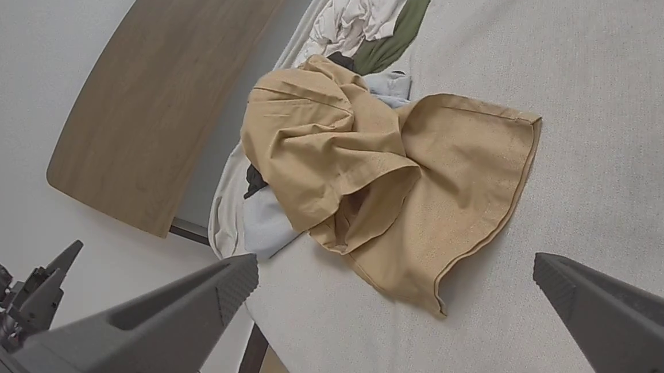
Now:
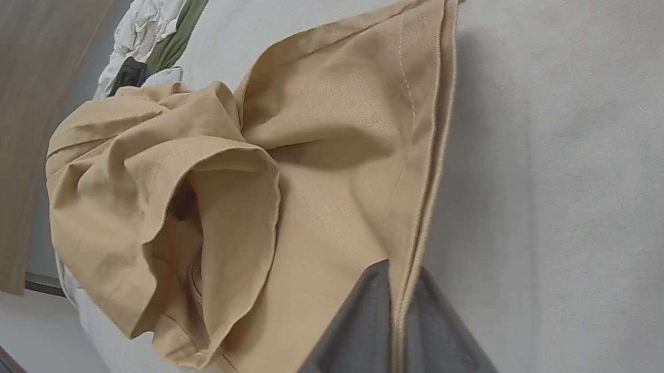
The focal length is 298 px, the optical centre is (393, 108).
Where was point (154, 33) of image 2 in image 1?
[363, 31]
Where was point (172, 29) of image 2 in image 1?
[387, 32]
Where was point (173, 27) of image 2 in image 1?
[389, 30]
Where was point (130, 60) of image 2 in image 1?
[336, 53]
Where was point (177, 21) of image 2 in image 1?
[393, 25]
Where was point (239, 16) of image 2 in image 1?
[483, 39]
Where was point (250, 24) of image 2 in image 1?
[503, 52]
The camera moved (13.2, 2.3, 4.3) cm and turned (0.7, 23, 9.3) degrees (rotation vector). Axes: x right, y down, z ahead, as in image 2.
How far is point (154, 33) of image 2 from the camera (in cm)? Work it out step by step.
Same point in image 1: (363, 31)
Lens distortion: too large to triangulate
Depth by eye ≈ 42.1 cm
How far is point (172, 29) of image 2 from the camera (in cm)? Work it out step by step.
Same point in image 1: (387, 32)
Lens distortion: too large to triangulate
Depth by eye ≈ 38.8 cm
